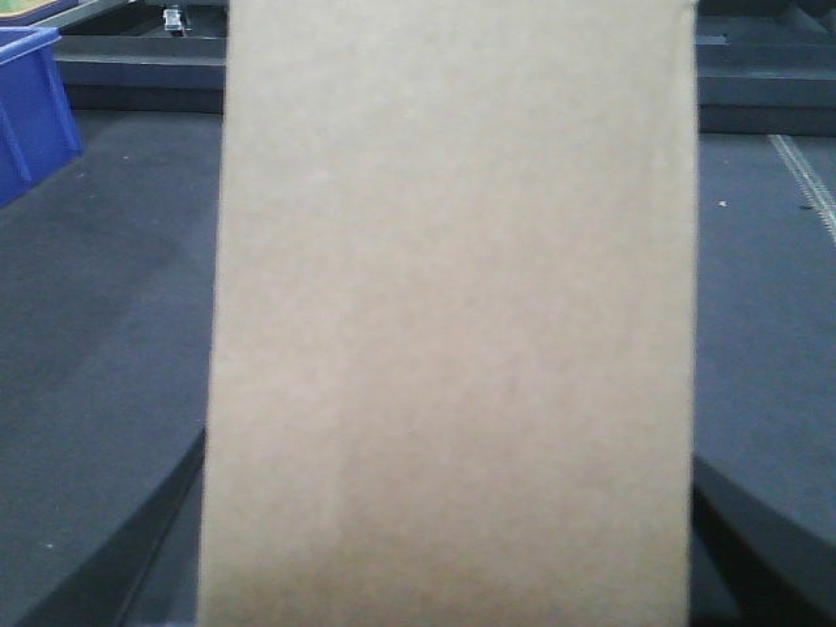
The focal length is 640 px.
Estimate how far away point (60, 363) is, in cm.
57.9
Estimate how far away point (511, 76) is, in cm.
7.5
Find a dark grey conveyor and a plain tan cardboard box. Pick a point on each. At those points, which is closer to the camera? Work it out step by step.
Dark grey conveyor: pixel (105, 327), depth ≈ 62.5 cm
Plain tan cardboard box: pixel (451, 301), depth ≈ 7.4 cm
Depths: 7.4 < 62.5
Answer: plain tan cardboard box
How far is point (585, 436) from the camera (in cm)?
7.4
